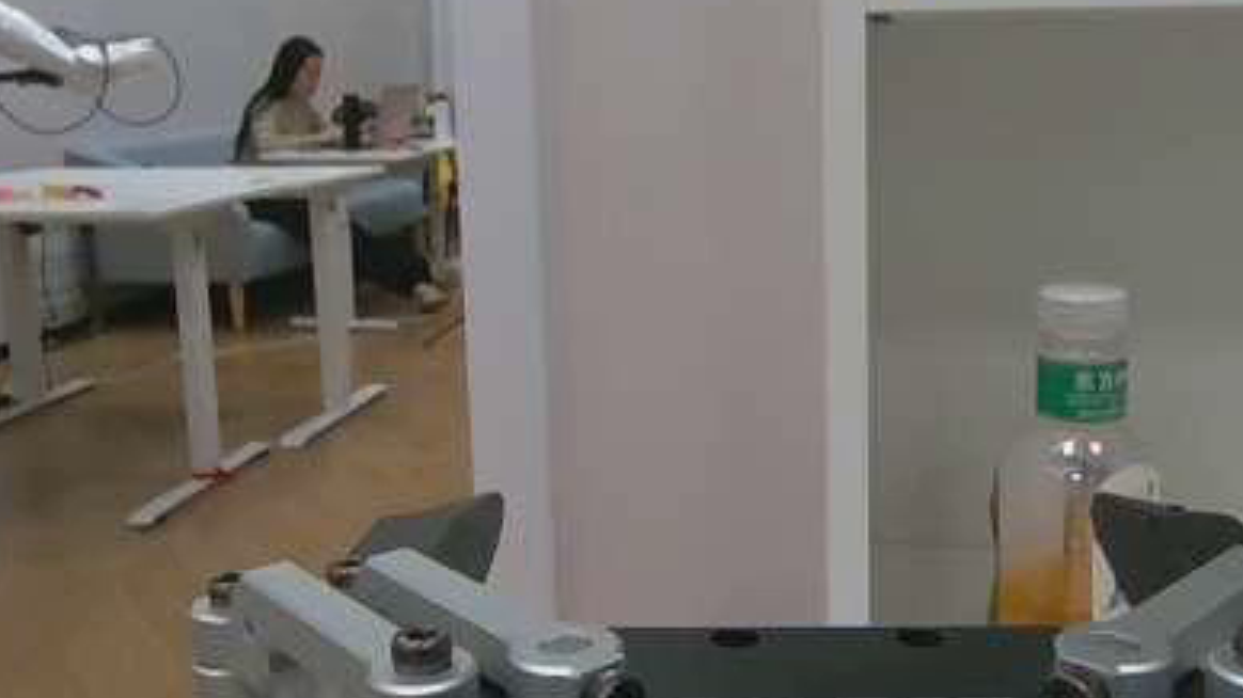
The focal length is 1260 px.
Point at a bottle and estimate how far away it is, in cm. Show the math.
Pixel: (1055, 581)
Endpoints: (1007, 454), (1138, 454)
Span in the image = 1138 - 1007 = 131 px
True span ~ 5.7 cm
Depth = focal length * true span / span in the image = 1260 * 5.7 / 131 = 54.8 cm
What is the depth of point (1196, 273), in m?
0.755
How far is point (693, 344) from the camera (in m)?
0.811
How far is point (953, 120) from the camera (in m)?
0.760
